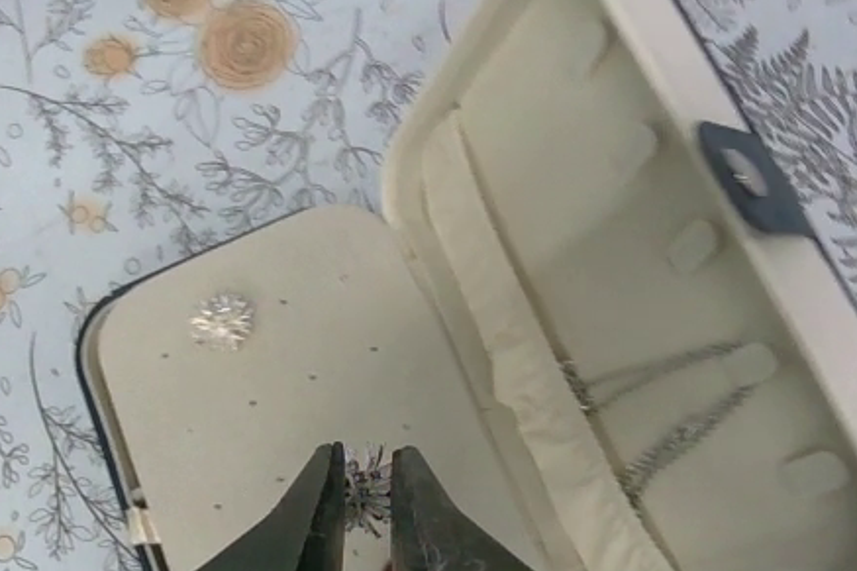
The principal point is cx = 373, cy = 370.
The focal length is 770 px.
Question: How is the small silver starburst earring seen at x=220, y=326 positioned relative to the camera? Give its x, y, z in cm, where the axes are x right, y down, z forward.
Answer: (-4.7, -1.3, 23.9)

